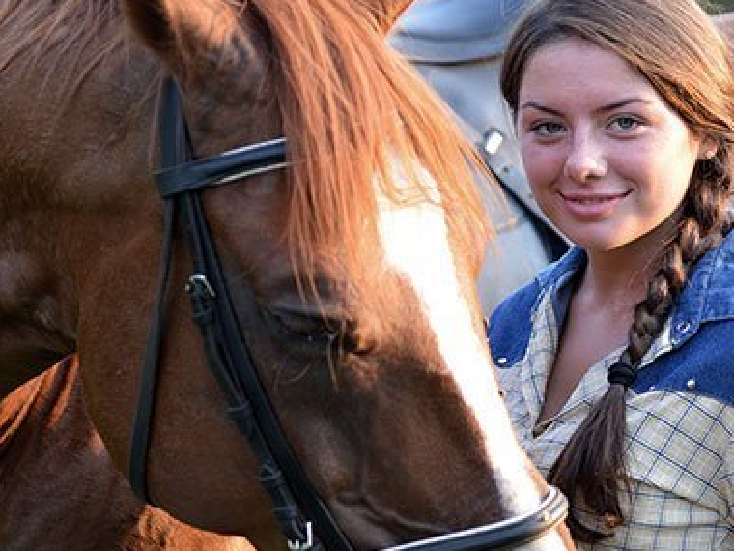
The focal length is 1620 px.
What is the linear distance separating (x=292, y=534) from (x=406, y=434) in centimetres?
18

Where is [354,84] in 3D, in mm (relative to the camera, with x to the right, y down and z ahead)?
(-14, -218, 1839)

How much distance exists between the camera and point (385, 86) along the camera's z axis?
1.87m

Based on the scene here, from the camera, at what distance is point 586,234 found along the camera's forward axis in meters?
1.96

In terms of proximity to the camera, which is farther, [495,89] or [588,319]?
[495,89]

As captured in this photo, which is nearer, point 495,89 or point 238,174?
point 238,174

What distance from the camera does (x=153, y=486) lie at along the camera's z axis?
6.36 feet

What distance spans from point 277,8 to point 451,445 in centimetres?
55

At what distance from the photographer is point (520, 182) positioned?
127 inches

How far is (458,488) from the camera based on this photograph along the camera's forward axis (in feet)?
5.74

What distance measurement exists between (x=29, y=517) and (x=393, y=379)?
870 millimetres

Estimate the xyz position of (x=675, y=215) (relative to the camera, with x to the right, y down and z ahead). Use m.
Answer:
(0.39, -0.08, 2.02)

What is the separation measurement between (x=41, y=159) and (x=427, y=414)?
23.8 inches

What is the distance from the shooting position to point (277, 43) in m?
1.87

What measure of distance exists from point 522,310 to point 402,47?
131 cm

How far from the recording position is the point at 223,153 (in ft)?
6.05

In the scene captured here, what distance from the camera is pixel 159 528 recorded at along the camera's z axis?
2.38 m

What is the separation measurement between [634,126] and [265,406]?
0.55 meters

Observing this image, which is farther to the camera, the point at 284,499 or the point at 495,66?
the point at 495,66

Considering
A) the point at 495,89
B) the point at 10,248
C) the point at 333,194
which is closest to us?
the point at 333,194

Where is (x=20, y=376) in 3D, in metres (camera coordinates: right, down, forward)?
(-0.47, 0.14, 2.21)

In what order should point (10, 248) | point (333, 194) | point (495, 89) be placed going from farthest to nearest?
point (495, 89) > point (10, 248) > point (333, 194)

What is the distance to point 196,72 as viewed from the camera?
1.88 metres
